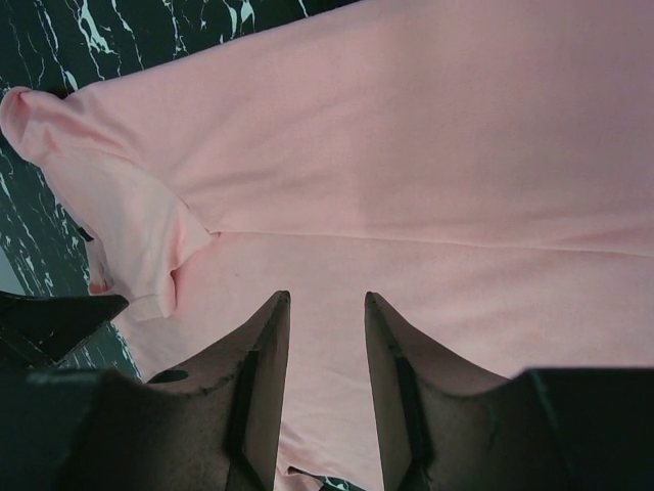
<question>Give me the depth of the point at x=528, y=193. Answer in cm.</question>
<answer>17.1 cm</answer>
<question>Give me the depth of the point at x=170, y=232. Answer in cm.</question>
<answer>31.7 cm</answer>
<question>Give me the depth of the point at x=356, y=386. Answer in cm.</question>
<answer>27.7 cm</answer>
